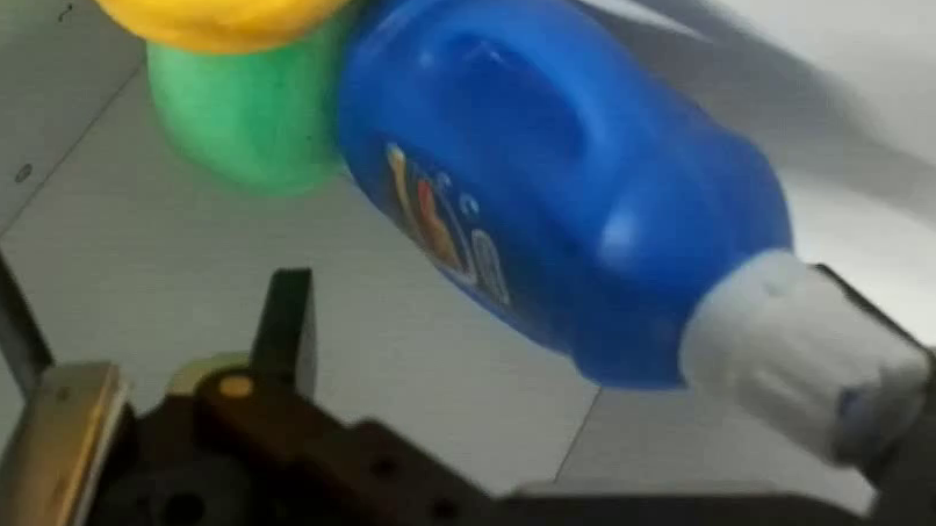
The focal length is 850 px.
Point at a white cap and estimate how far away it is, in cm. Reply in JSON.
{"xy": [804, 355], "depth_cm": 13.1}
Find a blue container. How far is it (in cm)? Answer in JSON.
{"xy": [570, 175], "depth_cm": 14.8}
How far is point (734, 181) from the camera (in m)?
0.14
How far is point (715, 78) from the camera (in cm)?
17.6
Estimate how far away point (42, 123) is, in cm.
27.3
